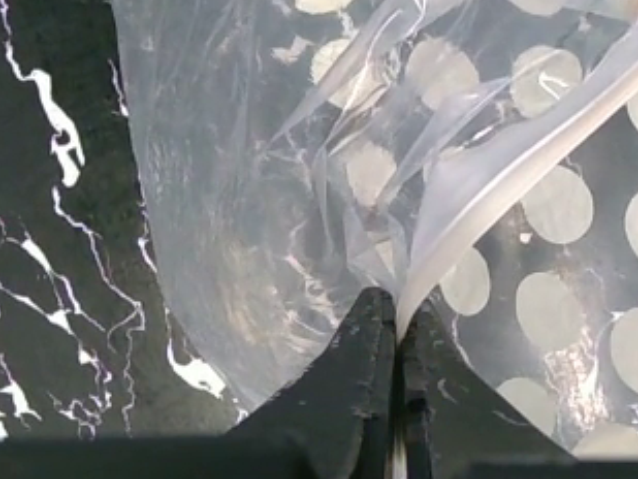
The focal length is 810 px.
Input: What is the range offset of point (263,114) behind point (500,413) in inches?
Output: Around 9.5 inches deeper.
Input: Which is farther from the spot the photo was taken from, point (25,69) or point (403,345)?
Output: Point (25,69) is more distant.
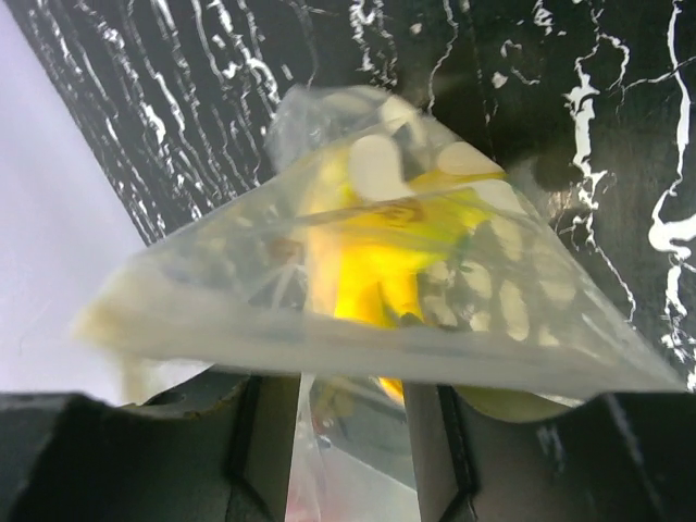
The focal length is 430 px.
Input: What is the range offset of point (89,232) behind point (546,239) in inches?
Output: Around 17.4 inches deeper.
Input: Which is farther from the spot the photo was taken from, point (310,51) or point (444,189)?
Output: Point (310,51) is more distant.
